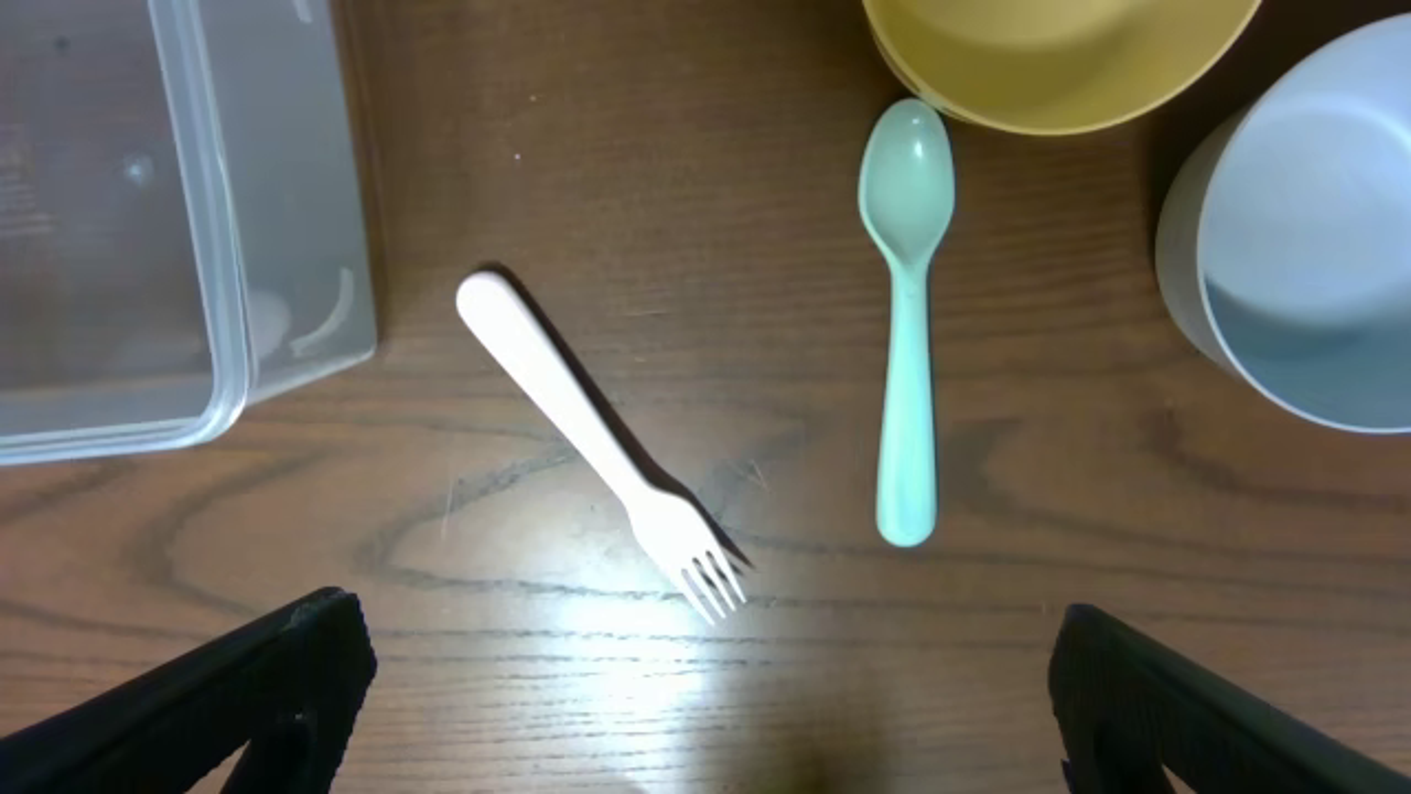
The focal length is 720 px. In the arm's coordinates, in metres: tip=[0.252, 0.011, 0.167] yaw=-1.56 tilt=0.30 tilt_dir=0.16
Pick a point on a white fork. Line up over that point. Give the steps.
White fork: at (673, 532)
Spot straight below the gripper: (723, 424)
Error right in the image ≈ -0.019 m
Error up in the image ≈ -0.043 m
Image right, in the arm's axes = (cos(yaw), sin(yaw)) = (cos(-1.56), sin(-1.56)) = (0.011, -1.000)
Image up, in the arm's axes = (-sin(yaw), cos(yaw)) = (1.000, 0.011)
Move = error right × image right + error up × image up = -0.019 × (0.011, -1.000) + (-0.043) × (1.000, 0.011) = (-0.043, 0.019) m
New position = tip + move = (0.252, 0.011) + (-0.043, 0.019) = (0.209, 0.030) m
Distance to move = √((-0.043)² + 0.019²) = 0.047 m
Lined up already (within 0.02 m)? 0.047 ≥ 0.02, so no
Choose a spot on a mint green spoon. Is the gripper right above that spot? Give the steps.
Mint green spoon: at (909, 173)
Spot straight below the gripper: (723, 424)
Error right in the image ≈ 0.063 m
Error up in the image ≈ 0.091 m
Image right, in the arm's axes = (cos(yaw), sin(yaw)) = (cos(-1.56), sin(-1.56)) = (0.011, -1.000)
Image up, in the arm's axes = (-sin(yaw), cos(yaw)) = (1.000, 0.011)
Move = error right × image right + error up × image up = 0.063 × (0.011, -1.000) + 0.091 × (1.000, 0.011) = (0.092, -0.062) m
New position = tip + move = (0.252, 0.011) + (0.092, -0.062) = (0.344, -0.051) m
Distance to move = √(0.092² + (-0.062)²) = 0.111 m
Lined up (within 0.02 m)? 0.111 ≥ 0.02, so no
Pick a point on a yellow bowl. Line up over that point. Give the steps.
Yellow bowl: at (1041, 67)
Spot straight below the gripper: (723, 424)
Error right in the image ≈ 0.107 m
Error up in the image ≈ 0.127 m
Image right, in the arm's axes = (cos(yaw), sin(yaw)) = (cos(-1.56), sin(-1.56)) = (0.011, -1.000)
Image up, in the arm's axes = (-sin(yaw), cos(yaw)) = (1.000, 0.011)
Move = error right × image right + error up × image up = 0.107 × (0.011, -1.000) + 0.127 × (1.000, 0.011) = (0.128, -0.106) m
New position = tip + move = (0.252, 0.011) + (0.128, -0.106) = (0.380, -0.095) m
Distance to move = √(0.128² + (-0.106)²) = 0.166 m
Lined up already (within 0.02 m)? 0.166 ≥ 0.02, so no
